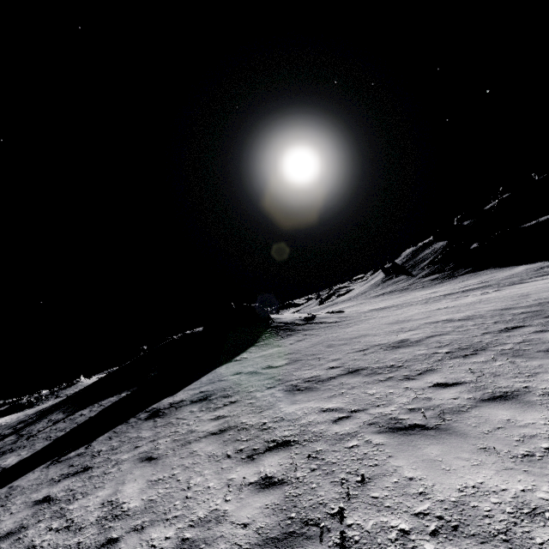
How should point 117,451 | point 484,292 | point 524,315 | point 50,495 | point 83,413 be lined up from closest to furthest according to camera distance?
point 50,495 < point 117,451 < point 524,315 < point 83,413 < point 484,292

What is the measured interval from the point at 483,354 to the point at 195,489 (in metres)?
7.16

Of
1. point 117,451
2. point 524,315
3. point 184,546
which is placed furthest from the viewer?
point 524,315

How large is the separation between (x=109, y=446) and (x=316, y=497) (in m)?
8.05

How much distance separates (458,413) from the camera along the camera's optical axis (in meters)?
4.53

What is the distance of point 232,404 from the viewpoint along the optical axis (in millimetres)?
8727

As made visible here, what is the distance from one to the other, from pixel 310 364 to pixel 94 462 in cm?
745

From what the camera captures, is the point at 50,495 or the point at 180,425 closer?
the point at 50,495

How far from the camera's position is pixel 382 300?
37656mm

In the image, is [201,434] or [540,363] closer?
[540,363]

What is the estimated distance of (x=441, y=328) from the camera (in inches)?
431

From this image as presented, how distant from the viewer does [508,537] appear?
2.36 metres

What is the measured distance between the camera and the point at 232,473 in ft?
15.5

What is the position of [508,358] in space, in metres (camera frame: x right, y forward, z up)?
(5.21, 6.12, -1.88)

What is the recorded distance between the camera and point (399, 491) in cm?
320

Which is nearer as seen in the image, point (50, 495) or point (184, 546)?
point (184, 546)

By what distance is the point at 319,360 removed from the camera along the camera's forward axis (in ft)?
36.7

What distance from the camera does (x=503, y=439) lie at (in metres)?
3.61

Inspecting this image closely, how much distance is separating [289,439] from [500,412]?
11.6 feet

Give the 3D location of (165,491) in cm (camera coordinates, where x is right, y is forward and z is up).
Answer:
(-189, 477, -378)

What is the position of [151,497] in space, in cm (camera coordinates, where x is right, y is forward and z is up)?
(-212, 474, -384)

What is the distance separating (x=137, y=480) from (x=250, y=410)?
9.82ft

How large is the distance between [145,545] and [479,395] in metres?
5.74
